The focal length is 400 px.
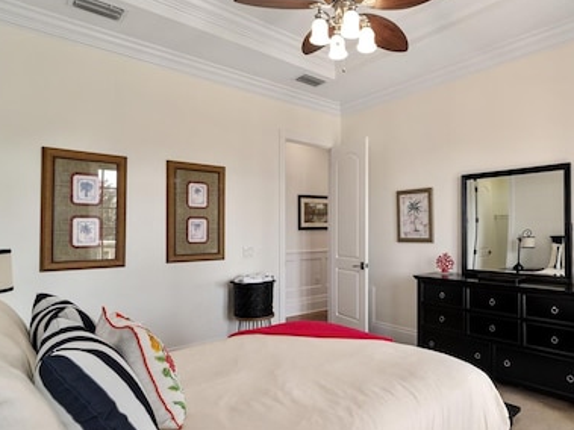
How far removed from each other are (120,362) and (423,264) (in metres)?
3.40

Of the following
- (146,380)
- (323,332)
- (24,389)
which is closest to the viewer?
(24,389)

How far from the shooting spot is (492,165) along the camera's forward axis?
11.3ft

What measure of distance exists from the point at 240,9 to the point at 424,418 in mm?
3245

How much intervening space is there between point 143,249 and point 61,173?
0.84m

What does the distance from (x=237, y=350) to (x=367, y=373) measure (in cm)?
75

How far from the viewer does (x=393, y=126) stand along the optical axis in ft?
14.7

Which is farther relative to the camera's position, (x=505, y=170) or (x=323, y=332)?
(x=505, y=170)

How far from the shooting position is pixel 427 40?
335 centimetres

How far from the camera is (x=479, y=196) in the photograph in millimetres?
3509

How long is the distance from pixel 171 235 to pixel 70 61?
1572 millimetres

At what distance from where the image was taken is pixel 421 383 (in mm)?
1490

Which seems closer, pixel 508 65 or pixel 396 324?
pixel 508 65

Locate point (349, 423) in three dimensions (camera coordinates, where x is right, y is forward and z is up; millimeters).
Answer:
(204, 1242, -660)

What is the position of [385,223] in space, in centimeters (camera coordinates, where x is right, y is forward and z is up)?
(116, 451, -10)

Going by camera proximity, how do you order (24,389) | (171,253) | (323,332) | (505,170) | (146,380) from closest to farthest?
(24,389) < (146,380) < (323,332) < (505,170) < (171,253)

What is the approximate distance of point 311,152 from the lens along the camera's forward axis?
6640 millimetres

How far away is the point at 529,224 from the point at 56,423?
332cm

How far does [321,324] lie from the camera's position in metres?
2.55

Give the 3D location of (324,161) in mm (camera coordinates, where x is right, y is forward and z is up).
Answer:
(694, 6786, 889)

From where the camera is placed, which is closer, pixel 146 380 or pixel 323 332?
pixel 146 380

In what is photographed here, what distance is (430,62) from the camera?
3754 mm

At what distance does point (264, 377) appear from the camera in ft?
5.72
